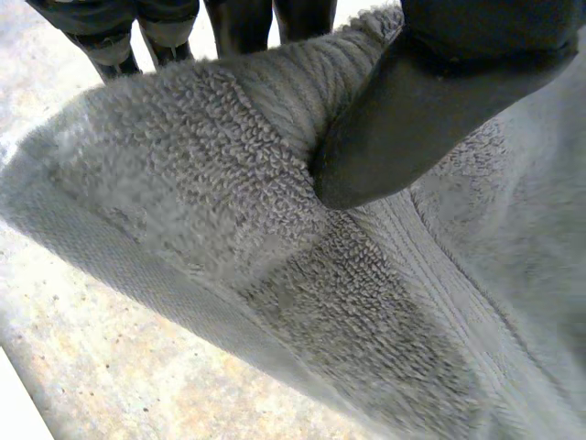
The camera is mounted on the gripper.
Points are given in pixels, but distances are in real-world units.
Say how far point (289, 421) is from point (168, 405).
19.0 cm.
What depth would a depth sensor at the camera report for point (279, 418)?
55.4 cm.
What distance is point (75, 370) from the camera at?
56.2 cm.
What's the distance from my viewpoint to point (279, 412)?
55.7 cm.
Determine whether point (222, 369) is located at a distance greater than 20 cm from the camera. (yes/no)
Yes.
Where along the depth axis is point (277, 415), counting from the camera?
55.5 cm.
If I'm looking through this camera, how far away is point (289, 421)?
55.3 cm.
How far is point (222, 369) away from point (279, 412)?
11.0 cm.
